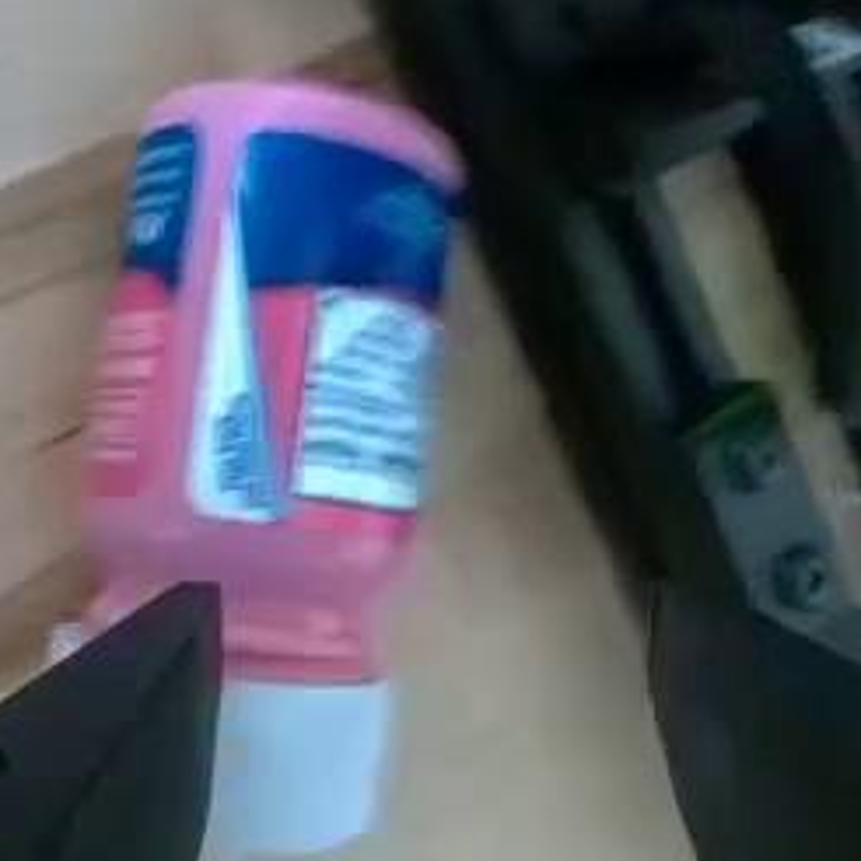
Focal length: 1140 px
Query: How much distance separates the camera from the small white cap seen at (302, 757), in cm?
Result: Looking through the camera, the small white cap seen at (302, 757) is about 12.2 centimeters away.
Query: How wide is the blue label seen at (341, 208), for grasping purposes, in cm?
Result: The blue label seen at (341, 208) has a width of 1.5 centimeters.
